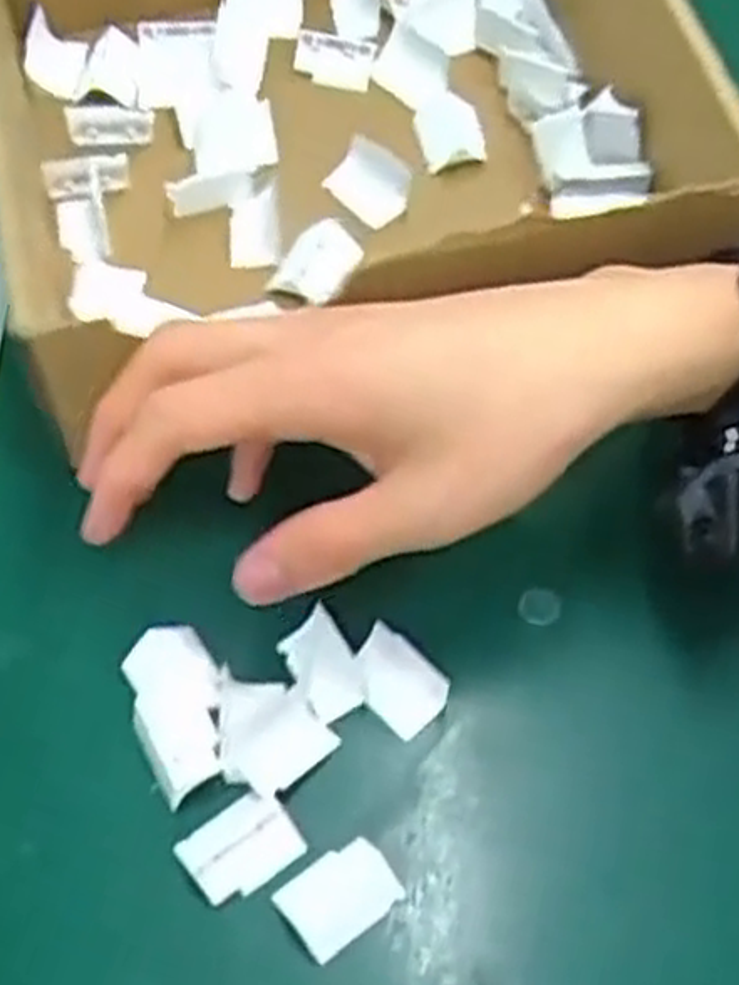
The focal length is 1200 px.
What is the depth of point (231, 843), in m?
0.352
